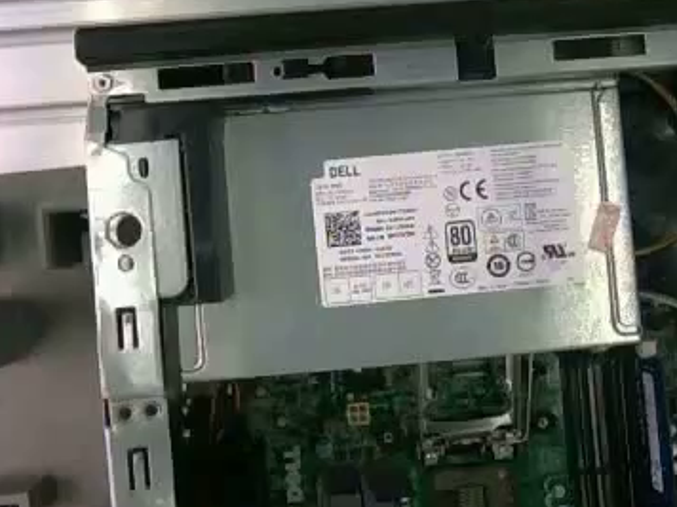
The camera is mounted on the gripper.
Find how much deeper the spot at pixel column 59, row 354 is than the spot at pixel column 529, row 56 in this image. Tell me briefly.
My estimate is 15.4 cm.
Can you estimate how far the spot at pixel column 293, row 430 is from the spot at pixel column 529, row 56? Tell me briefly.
Somewhere around 21.7 cm.
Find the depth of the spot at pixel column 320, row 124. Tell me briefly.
Estimated at 21.8 cm.
